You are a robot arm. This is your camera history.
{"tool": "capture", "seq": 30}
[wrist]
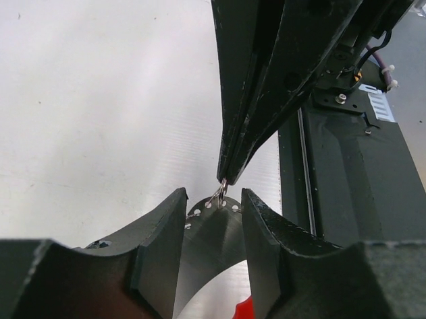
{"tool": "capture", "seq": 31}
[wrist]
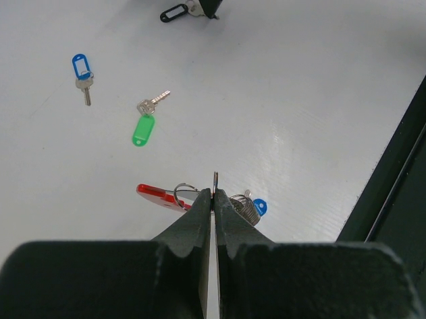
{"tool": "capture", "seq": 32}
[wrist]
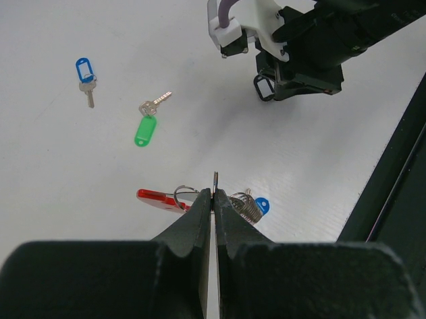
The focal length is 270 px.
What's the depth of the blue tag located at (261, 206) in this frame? Estimated at 337 mm.
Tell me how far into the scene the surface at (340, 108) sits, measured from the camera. The camera is 375 mm from the surface at (340, 108).
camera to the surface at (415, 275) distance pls The camera is 301 mm from the surface at (415, 275).
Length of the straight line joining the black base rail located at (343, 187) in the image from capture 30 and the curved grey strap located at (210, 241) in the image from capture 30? They're about 178 mm apart.
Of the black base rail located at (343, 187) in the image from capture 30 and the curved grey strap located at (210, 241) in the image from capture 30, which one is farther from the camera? The black base rail.
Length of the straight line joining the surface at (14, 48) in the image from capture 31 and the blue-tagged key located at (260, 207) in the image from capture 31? It comes to 451 mm.
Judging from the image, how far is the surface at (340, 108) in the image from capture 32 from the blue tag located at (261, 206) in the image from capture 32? approx 183 mm
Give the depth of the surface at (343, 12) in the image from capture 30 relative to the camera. I'd say 84 mm.
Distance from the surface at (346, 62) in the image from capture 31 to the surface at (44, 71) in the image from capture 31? It's about 461 mm.
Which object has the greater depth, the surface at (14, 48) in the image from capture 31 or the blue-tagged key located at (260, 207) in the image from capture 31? The surface at (14, 48) in the image from capture 31 is further.
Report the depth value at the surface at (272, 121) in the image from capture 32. Maybe 374 mm.
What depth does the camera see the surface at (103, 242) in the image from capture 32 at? Around 34 mm.
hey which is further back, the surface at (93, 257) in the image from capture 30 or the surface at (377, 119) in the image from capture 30 The surface at (377, 119) in the image from capture 30 lies farther out.
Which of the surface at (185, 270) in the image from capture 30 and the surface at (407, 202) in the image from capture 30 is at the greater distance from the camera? The surface at (407, 202) in the image from capture 30 is further away.
